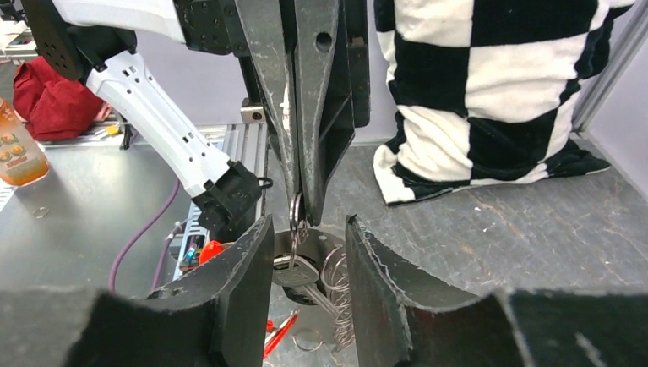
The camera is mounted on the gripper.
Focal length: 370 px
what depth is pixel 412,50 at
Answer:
About 22.2 inches.
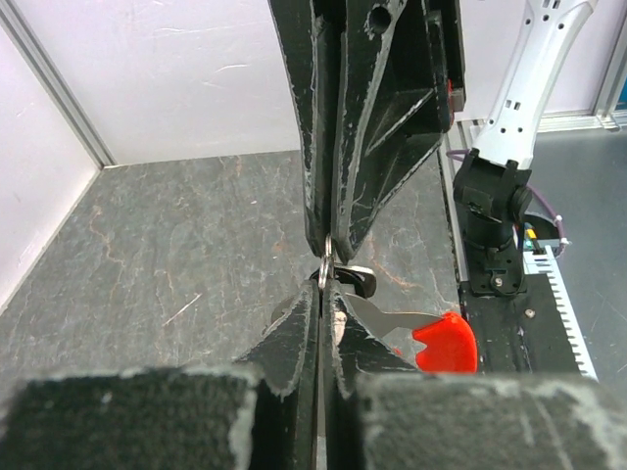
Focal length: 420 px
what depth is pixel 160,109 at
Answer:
About 33.8 inches.
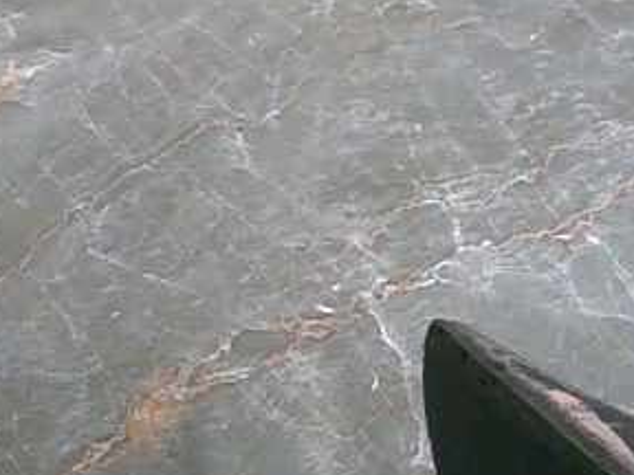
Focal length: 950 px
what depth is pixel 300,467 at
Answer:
About 8.5 inches.
